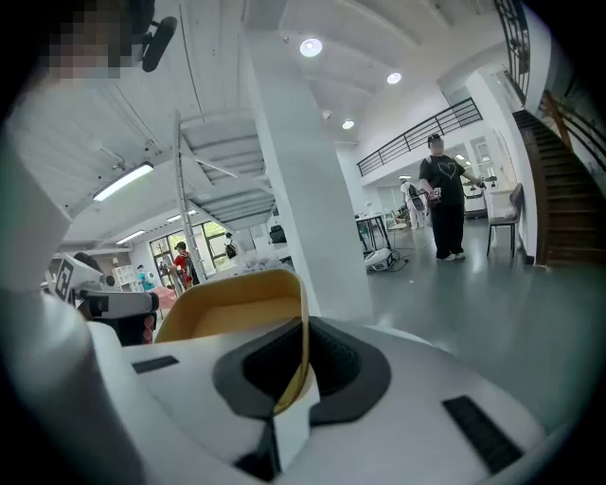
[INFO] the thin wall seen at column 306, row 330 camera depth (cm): 9.6
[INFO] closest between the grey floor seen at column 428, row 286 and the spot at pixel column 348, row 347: spot at pixel column 348, row 347
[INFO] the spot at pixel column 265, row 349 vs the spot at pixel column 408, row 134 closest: spot at pixel column 265, row 349
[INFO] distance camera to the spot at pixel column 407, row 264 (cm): 177.4
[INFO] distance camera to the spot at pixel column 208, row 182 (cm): 120.5
